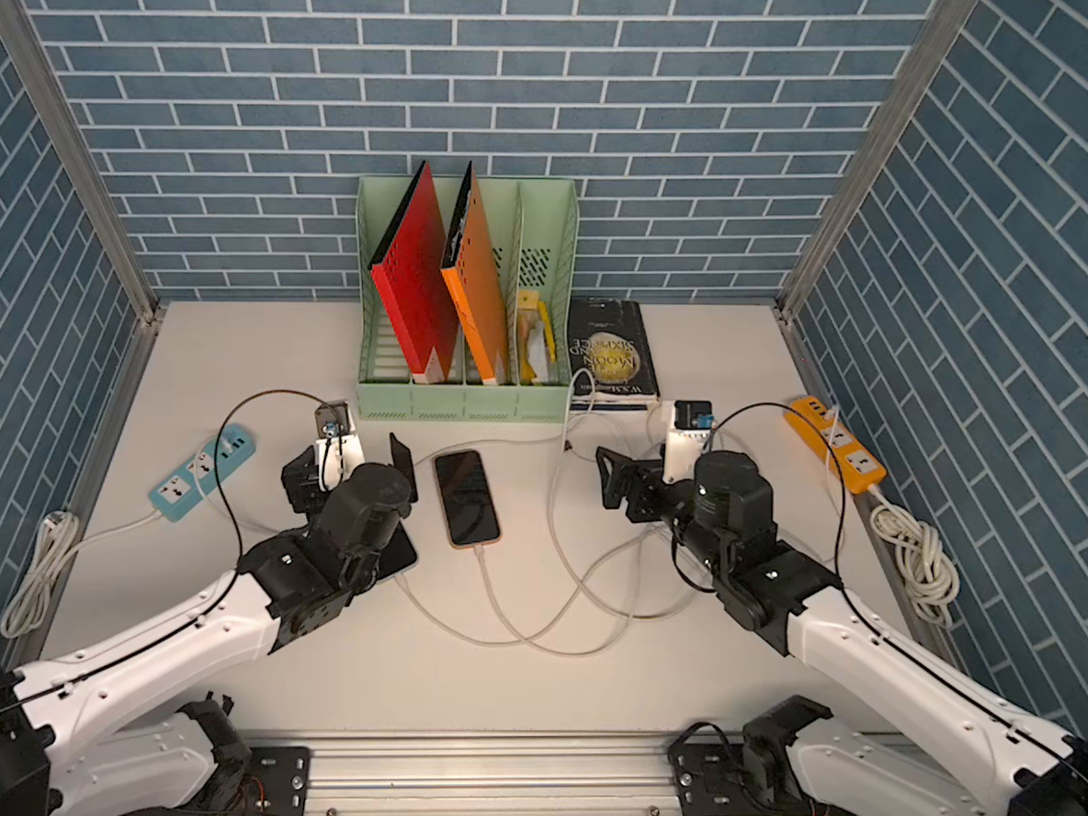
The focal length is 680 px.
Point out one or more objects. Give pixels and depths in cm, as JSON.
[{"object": "orange box folder", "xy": [470, 268], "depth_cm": 87.4}, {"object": "black book with gold moon", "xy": [606, 337], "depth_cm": 114.8}, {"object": "yellow packet in organizer", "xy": [536, 342], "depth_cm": 111.8}, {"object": "green file organizer", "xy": [529, 226], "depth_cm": 105.7}, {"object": "red box folder", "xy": [412, 276], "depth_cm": 86.0}]
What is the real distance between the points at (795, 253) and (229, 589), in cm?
110.0
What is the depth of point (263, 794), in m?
0.74
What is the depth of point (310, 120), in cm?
99.5
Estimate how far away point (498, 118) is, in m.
0.99
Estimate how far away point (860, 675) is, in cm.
52.7
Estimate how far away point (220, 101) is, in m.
0.97
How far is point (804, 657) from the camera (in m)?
0.57
